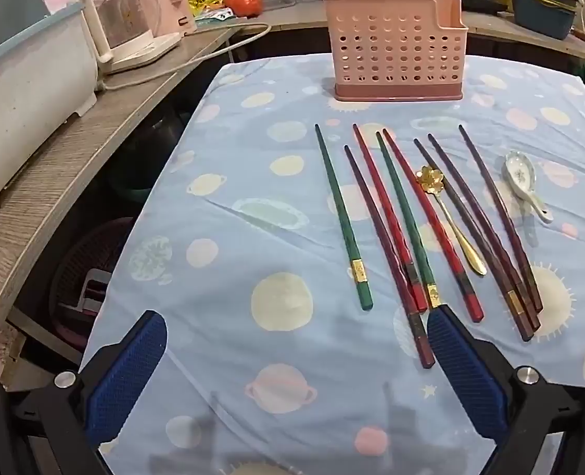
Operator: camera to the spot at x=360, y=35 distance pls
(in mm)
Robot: 332 millimeters
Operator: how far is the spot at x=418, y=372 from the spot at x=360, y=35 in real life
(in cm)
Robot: 36.8 centimeters
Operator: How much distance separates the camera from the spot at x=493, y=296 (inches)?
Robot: 7.9 inches
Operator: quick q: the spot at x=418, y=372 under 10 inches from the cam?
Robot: yep
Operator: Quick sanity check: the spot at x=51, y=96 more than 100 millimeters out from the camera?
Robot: yep
